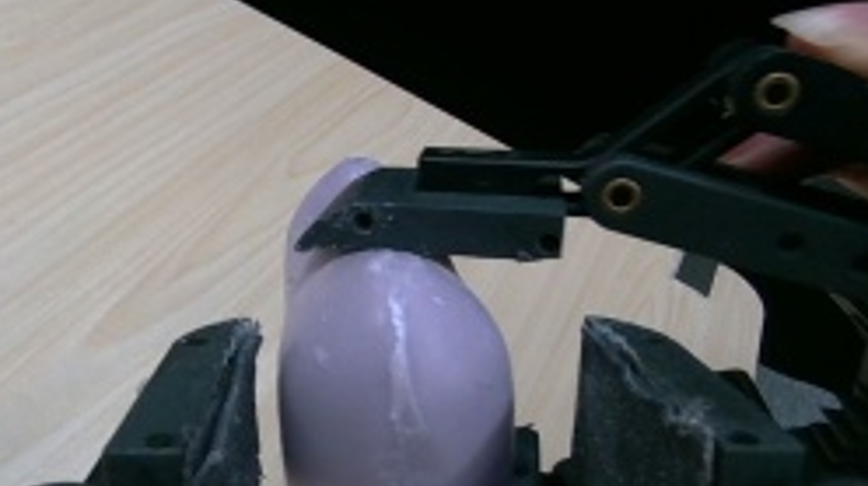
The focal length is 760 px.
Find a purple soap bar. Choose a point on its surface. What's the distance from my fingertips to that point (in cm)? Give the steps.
Where the fingertips would meet: pixel (429, 365), depth ~ 11.2 cm
Purple soap bar: pixel (393, 358), depth ~ 9.7 cm
Forward = object depth - fingertip depth = 9.7 - 11.2 = -1.5 cm
Right of the fingertips ~ -0.6 cm
Down from the fingertips ~ -0.2 cm
Total distance = sqrt(forward**2 + right**2 + down**2) = sqrt((-1.5)**2 + (-0.6)**2 + (-0.2)**2) = 1.6 cm
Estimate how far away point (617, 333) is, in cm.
9.9
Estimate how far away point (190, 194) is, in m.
0.352
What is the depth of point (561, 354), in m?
0.349
